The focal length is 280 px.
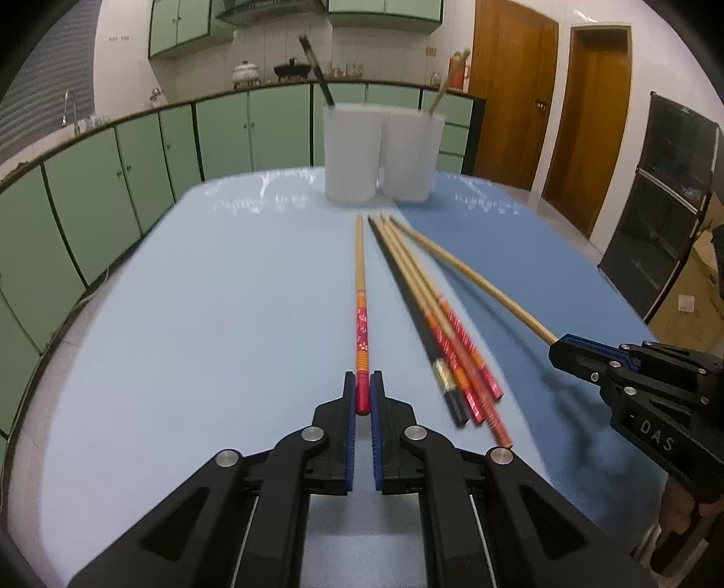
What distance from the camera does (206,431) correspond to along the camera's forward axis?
0.12 m

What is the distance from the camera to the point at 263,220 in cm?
28.7

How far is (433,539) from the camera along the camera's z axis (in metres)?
0.04

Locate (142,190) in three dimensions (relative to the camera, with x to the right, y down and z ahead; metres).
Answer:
(-1.271, -0.682, 1.125)

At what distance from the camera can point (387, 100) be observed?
1460 millimetres

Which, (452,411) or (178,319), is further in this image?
(178,319)

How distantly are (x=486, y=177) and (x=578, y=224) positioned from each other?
3.283 ft

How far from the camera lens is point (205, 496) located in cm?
4.7

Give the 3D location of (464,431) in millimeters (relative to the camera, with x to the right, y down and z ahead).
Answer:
(54, 65, 129)

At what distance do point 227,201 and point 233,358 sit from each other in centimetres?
27.2

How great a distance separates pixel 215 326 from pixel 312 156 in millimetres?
1945

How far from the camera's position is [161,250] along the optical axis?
242mm

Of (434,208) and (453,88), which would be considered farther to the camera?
(453,88)

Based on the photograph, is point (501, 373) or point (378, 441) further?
point (501, 373)

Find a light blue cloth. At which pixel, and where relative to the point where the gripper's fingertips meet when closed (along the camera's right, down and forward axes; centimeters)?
[204, 316], offset (-11.4, -2.8, 4.8)

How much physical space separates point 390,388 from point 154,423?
140 mm

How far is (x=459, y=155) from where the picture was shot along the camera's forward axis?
1703 mm

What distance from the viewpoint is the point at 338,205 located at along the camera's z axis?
1.048ft

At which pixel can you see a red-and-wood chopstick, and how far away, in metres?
(361, 289), 0.195 metres
